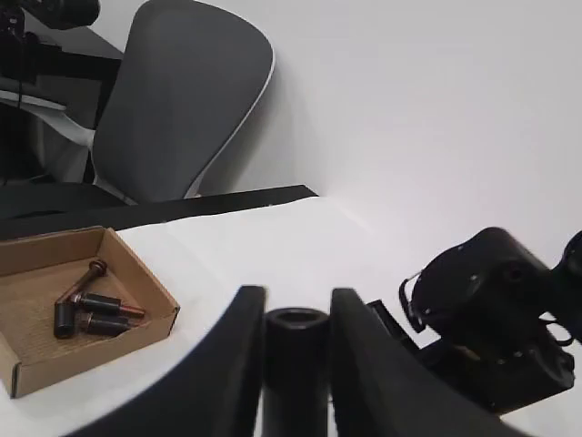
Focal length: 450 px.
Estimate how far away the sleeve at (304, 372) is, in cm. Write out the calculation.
Real size: about 1.5 cm
Edges: (264, 371), (327, 373)
Apparent size = sqrt((327 - 264)^2 + (373 - 371)^2) = 63 px
Distance from the camera = focal length * real size / apparent size = 450 * 1.5 / 63 = 10.7 cm
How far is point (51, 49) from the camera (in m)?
1.224
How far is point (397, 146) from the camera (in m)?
0.826
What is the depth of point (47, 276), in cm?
49.3
